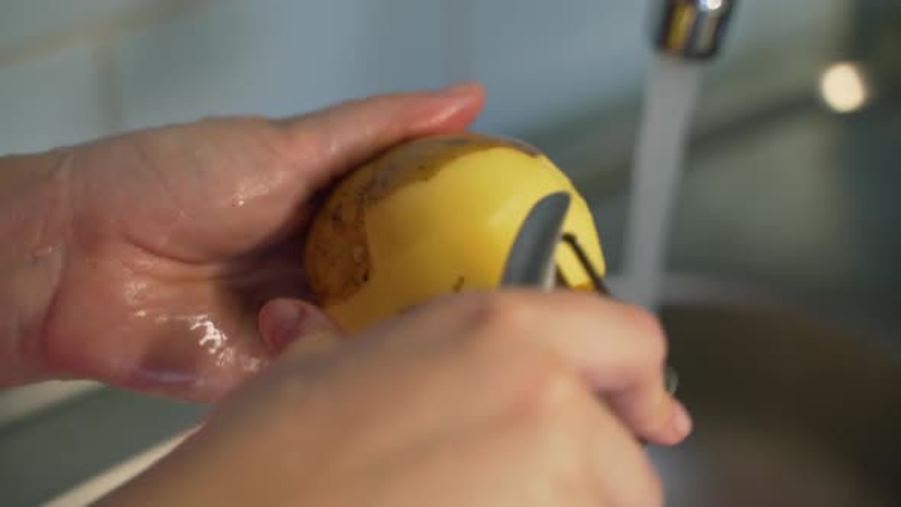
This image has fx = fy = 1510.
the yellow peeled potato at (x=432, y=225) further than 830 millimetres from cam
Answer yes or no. No
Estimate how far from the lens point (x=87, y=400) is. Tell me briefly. Looking through the camera, point (x=87, y=400) is about 574 millimetres away.
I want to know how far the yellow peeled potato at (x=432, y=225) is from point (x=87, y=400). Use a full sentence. The yellow peeled potato at (x=432, y=225) and point (x=87, y=400) sit about 199 millimetres from each other.
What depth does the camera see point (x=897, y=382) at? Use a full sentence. In this image, the depth of point (x=897, y=382) is roughly 638 millimetres.
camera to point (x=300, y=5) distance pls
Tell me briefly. Point (x=300, y=5) appears at a camera distance of 583 millimetres.
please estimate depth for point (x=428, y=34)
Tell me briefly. The camera depth at point (x=428, y=34) is 628 millimetres.
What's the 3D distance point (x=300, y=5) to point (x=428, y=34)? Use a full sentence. Measured in 3D, the distance from point (x=300, y=5) to point (x=428, y=34) is 66 millimetres.
